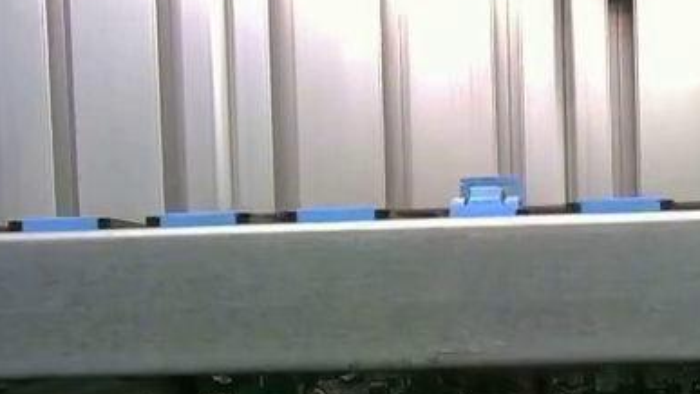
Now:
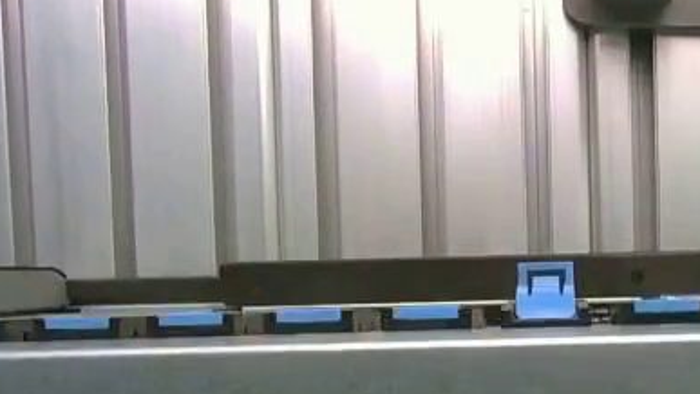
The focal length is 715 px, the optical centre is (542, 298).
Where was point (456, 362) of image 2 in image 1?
[348, 248]
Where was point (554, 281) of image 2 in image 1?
[495, 191]
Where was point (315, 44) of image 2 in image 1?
out of view
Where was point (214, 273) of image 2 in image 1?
hidden
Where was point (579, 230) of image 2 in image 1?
[554, 183]
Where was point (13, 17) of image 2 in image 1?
out of view
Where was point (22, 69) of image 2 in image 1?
out of view
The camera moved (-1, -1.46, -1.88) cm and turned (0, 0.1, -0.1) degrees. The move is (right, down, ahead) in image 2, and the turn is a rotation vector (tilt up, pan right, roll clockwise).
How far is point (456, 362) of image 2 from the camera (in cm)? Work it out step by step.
In image 1: (348, 248)
Lens distortion: small
Without the rotation = (348, 248) rotated by (0, -0.1, 0.1) degrees = (347, 248)
Parallax in y = 248 − 362 = -114 px
Pixels from centre = 248 − 298 = -50 px
Depth = (focal length × move down − pixels from centre × move ahead) / parallax = (715 × (-1.46) − (-50) × (-1.88)) / (-114) = (-1043.9 − 94) / (-114) = -1137.9 / (-114) = 10.0 cm
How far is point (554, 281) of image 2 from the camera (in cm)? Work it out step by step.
In image 1: (495, 191)
Lens distortion: small
Without the rotation = (495, 191) rotated by (0, -0.1, 0.1) degrees = (494, 191)
Parallax in y = 191 − 281 = -90 px
Pixels from centre = 191 − 298 = -107 px
Depth = (focal length × move down − pixels from centre × move ahead) / parallax = (715 × (-1.46) − (-107) × (-1.88)) / (-90) = (-1043.9 − 201.16) / (-90) = -1245.06 / (-90) = 13.8 cm
